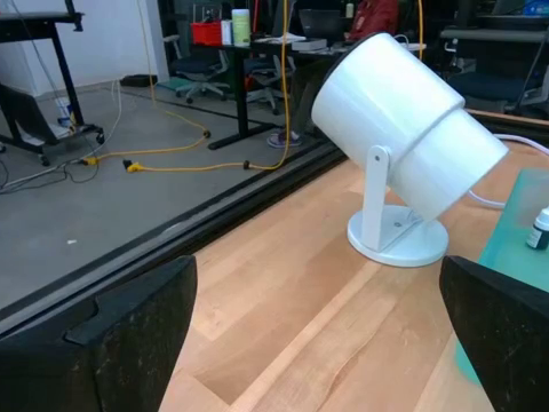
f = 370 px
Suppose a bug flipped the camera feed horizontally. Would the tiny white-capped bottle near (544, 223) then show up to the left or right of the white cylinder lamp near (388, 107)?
Left
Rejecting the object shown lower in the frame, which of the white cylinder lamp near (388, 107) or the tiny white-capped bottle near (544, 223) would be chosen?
The white cylinder lamp
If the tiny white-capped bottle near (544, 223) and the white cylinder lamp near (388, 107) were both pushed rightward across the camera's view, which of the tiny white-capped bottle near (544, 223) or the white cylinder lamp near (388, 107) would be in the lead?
The tiny white-capped bottle
